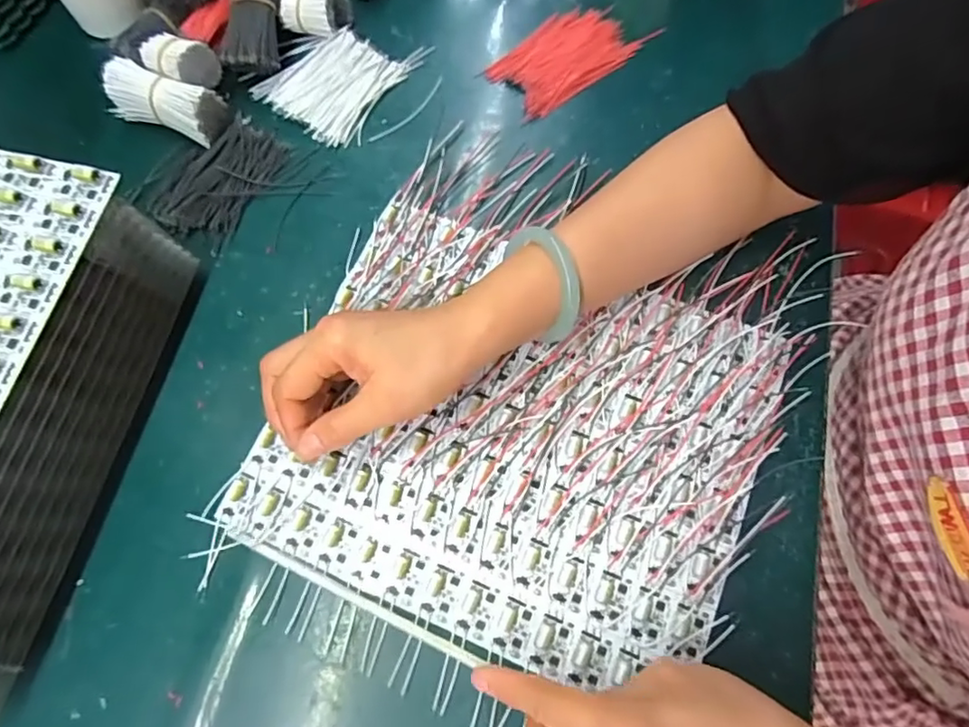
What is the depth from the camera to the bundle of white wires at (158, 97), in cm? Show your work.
Edges: (101, 72), (231, 120)
Real size across the line of sight ≈ 10.3 cm
Size in pixels = √((231 - 101)² + (120 - 72)²) = 139 px
Focal length ≈ 570 px
Distance from the camera = focal length × real size / size in pixels = 570 × 10.3 / 139 = 42.2 cm
